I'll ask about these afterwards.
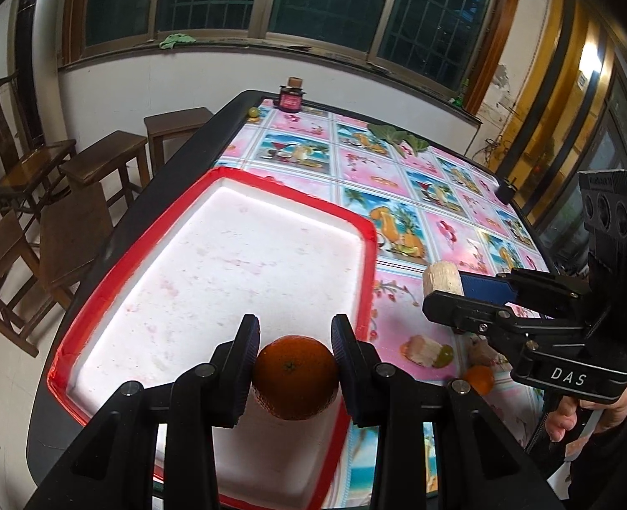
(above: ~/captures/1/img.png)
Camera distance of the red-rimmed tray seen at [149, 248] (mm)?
Looks like 200 mm.

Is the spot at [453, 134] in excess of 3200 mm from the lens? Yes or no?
no

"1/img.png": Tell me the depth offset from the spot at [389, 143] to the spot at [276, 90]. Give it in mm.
The spot at [276, 90] is farther by 569 mm.

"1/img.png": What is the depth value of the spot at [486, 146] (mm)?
The depth is 1322 mm.

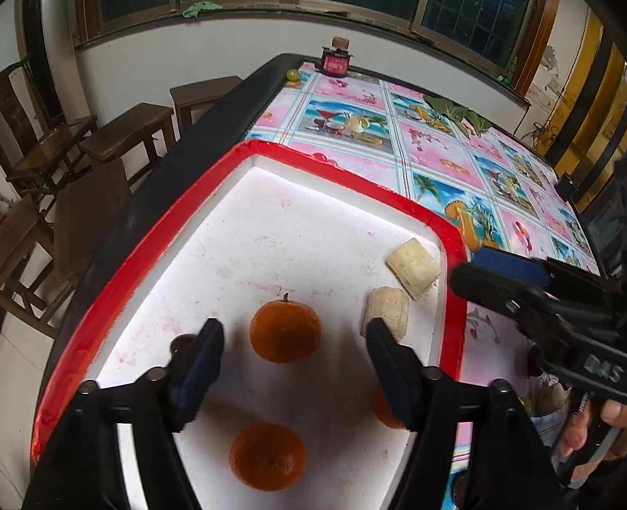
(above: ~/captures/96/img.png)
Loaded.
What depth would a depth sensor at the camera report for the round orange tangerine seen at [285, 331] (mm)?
The round orange tangerine seen at [285, 331] sits about 121 mm away.

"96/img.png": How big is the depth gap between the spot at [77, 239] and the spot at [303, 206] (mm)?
Roughly 226 mm farther from the camera.

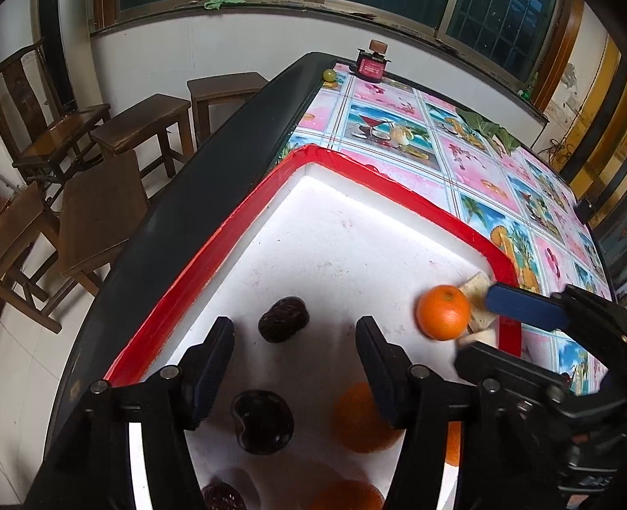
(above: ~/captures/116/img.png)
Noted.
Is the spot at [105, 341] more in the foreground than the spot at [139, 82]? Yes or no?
yes

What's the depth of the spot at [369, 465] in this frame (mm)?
About 100 mm.

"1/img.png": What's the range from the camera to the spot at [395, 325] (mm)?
247 mm or so.

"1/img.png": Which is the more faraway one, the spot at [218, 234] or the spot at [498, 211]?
The spot at [498, 211] lies farther out.

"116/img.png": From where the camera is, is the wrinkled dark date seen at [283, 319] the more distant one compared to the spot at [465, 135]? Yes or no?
no

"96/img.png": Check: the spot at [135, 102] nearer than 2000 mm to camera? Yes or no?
yes

